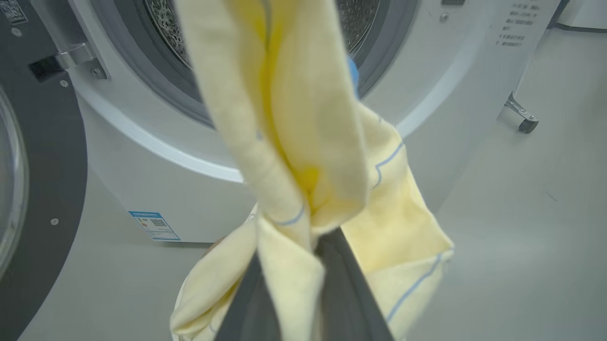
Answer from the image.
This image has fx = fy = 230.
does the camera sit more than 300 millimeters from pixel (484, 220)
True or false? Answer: True
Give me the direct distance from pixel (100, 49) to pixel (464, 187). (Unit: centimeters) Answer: 82 centimeters
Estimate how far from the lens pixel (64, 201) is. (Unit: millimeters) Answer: 241 millimeters
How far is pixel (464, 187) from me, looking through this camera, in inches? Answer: 26 inches
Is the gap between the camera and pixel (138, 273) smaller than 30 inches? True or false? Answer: True
